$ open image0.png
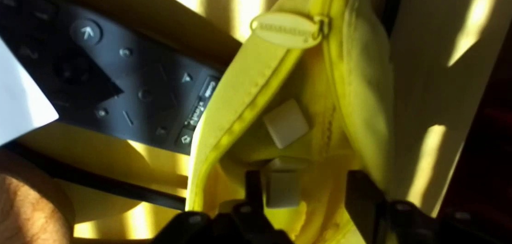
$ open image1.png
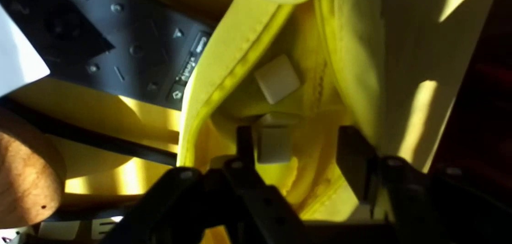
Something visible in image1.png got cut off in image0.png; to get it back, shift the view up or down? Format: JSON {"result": "down"}
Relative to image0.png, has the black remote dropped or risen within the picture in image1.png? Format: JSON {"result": "risen"}
